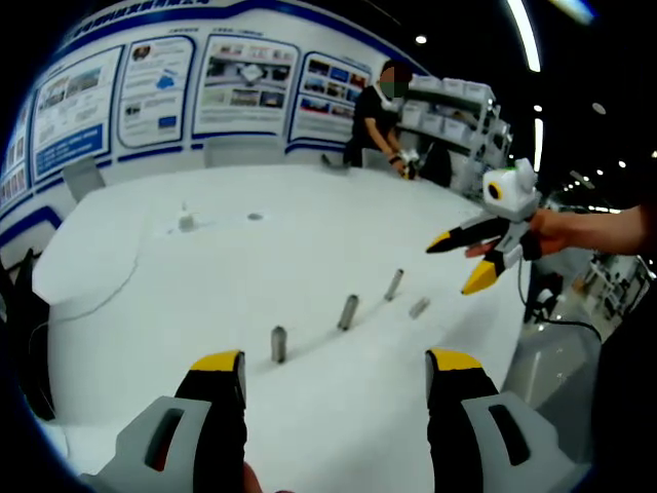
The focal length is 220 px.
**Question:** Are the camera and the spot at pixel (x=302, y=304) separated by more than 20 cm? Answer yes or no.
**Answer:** yes

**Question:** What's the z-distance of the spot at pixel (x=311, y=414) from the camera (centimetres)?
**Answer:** Around 17.4 cm.

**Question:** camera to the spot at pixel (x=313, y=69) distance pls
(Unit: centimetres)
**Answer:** Roughly 169.9 cm.

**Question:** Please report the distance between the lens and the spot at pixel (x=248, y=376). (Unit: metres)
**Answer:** The camera is 0.195 m from the spot at pixel (x=248, y=376).

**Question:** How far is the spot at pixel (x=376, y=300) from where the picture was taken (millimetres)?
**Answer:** Maybe 340 mm.

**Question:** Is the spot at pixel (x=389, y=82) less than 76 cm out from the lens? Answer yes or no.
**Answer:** no

